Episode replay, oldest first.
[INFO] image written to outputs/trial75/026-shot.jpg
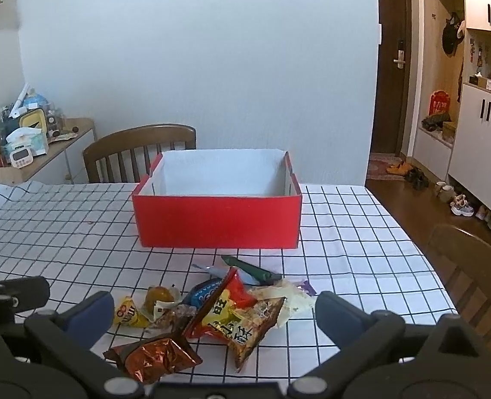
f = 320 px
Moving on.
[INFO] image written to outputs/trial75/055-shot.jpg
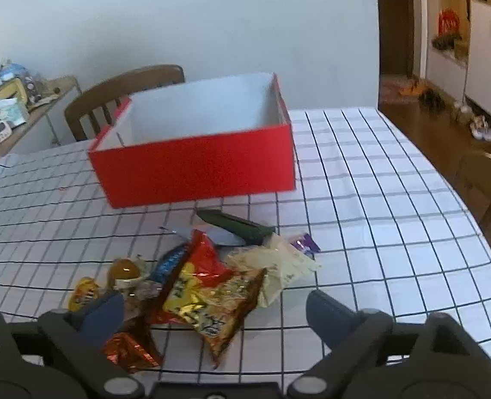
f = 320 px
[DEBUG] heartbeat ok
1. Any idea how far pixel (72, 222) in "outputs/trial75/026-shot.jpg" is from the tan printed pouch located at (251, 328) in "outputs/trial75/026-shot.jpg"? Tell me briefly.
approx 49.9 centimetres
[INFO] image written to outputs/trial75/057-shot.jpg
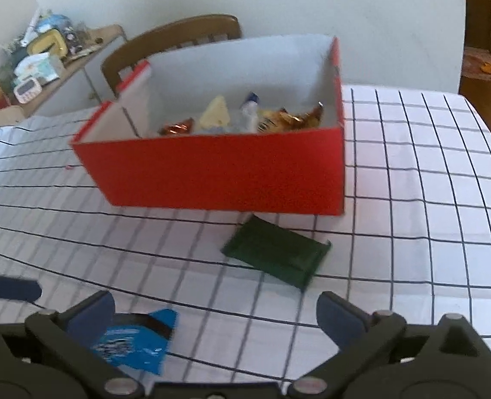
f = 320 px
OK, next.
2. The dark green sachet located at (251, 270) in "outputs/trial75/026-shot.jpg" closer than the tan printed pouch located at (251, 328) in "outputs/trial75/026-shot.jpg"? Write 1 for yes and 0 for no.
0
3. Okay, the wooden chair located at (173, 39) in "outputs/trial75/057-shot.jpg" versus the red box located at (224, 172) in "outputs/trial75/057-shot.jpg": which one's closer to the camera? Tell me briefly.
It's the red box.
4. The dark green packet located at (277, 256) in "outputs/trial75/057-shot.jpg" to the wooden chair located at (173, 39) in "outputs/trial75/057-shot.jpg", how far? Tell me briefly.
roughly 88.2 centimetres
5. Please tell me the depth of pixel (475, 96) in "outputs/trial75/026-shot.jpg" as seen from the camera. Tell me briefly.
That's 189.6 centimetres.
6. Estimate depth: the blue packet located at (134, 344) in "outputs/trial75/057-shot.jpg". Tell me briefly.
Roughly 21.2 centimetres from the viewpoint.
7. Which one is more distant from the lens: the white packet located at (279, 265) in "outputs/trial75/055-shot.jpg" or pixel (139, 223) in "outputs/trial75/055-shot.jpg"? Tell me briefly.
pixel (139, 223) in "outputs/trial75/055-shot.jpg"
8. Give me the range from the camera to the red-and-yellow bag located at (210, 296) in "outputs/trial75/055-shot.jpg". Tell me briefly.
25.7 centimetres or so.
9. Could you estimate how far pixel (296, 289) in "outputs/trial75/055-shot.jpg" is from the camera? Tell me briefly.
I'd estimate 32.6 centimetres.
